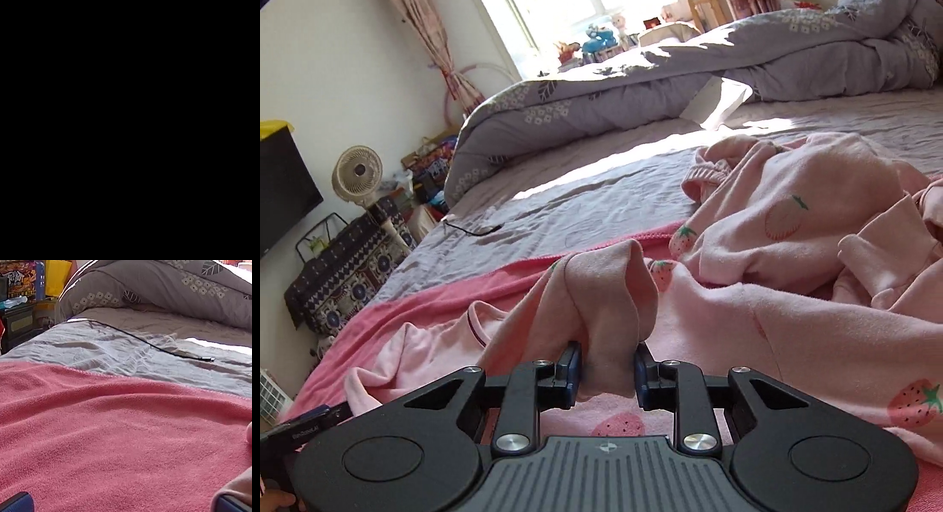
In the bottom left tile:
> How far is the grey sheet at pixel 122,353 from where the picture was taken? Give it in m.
0.469 meters
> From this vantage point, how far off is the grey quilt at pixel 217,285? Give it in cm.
81.7 centimeters
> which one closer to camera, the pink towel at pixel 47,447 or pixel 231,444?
The pink towel at pixel 47,447
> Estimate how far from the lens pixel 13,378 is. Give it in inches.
11.8 inches
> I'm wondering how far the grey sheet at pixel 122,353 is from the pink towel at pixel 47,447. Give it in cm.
28.8 centimeters
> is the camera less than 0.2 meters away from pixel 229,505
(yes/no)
Yes
